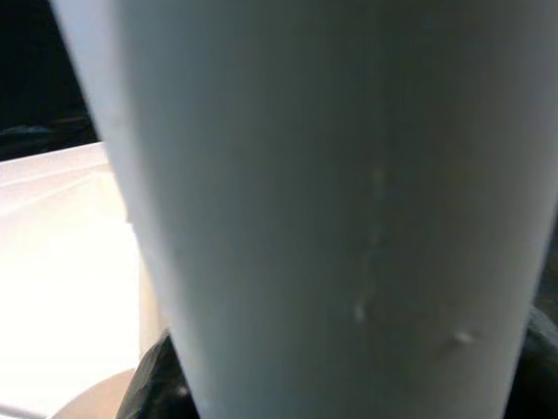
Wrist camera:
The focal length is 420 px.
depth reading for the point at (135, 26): 1.9 inches
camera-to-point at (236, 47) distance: 1.7 inches
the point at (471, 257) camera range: 2.2 inches
